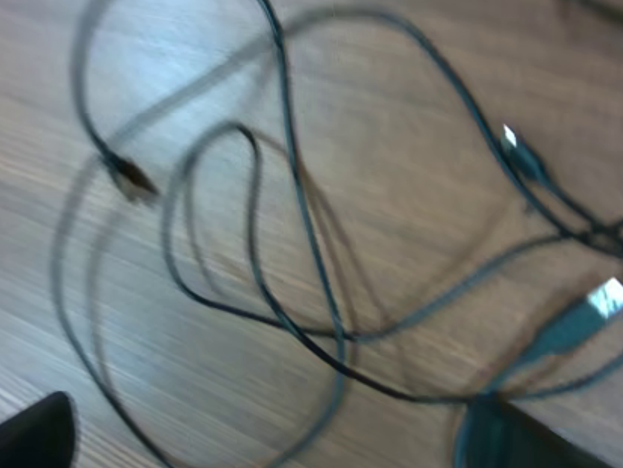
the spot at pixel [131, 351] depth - 28.2 cm
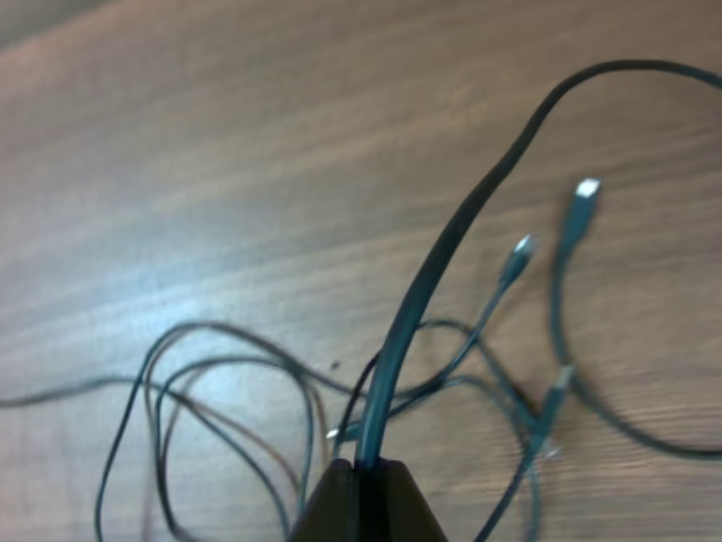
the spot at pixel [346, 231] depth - 34.1 cm
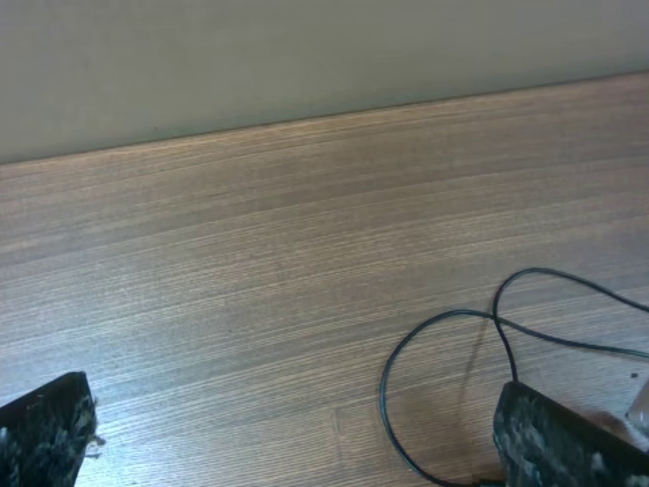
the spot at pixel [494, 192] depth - 43.5 cm
